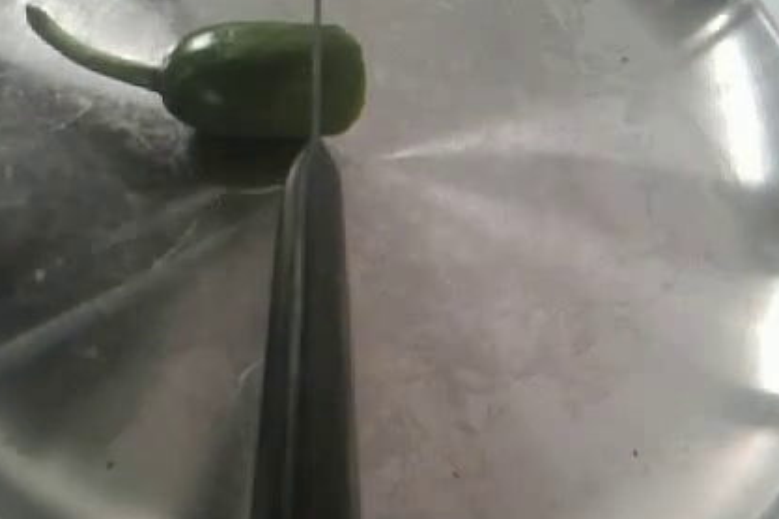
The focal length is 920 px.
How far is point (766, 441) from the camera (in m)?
0.225
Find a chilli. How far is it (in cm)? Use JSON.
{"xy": [260, 79], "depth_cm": 21.1}
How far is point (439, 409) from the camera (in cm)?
21.4
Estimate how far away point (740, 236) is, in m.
0.249
